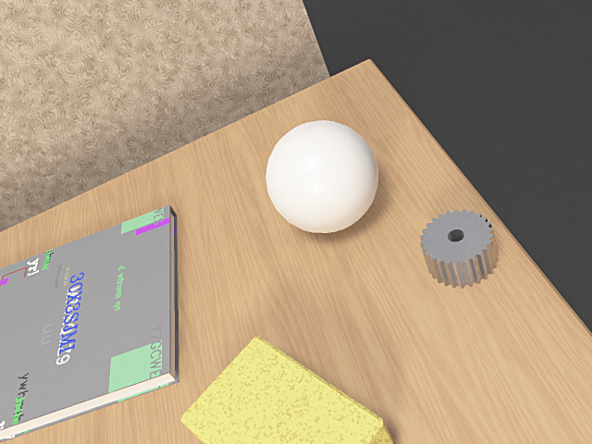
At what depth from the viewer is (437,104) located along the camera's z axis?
1.602m

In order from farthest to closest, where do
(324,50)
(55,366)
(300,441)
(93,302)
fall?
1. (324,50)
2. (93,302)
3. (55,366)
4. (300,441)

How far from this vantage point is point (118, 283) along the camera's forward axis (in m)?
0.426

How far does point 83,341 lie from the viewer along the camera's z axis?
40.0 centimetres

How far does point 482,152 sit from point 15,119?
3.157ft

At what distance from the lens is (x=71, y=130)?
886 millimetres

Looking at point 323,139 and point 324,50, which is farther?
point 324,50

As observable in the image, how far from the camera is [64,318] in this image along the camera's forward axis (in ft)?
1.379

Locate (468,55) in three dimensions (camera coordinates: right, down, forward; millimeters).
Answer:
(441, -425, 1694)

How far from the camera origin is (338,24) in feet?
6.670

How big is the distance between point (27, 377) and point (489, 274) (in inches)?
10.79

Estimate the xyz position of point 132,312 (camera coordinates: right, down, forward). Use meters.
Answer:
(-0.099, 0.055, 0.403)

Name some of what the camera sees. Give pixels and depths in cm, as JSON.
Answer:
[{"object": "gear", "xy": [460, 248], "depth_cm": 34.0}]

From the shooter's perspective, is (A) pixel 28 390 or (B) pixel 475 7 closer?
(A) pixel 28 390

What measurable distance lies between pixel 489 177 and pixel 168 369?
113.4 centimetres

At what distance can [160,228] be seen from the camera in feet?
1.477

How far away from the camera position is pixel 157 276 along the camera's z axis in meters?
0.418

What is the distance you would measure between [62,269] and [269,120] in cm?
18.9
